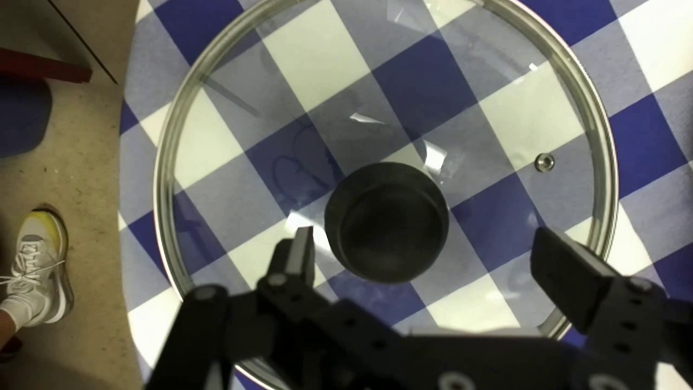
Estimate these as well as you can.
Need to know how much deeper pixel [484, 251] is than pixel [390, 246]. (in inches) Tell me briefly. 2.2 inches behind.
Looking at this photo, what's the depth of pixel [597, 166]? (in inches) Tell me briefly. It's about 8.5 inches away.
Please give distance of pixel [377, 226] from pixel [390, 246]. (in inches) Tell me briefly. It's about 0.4 inches.
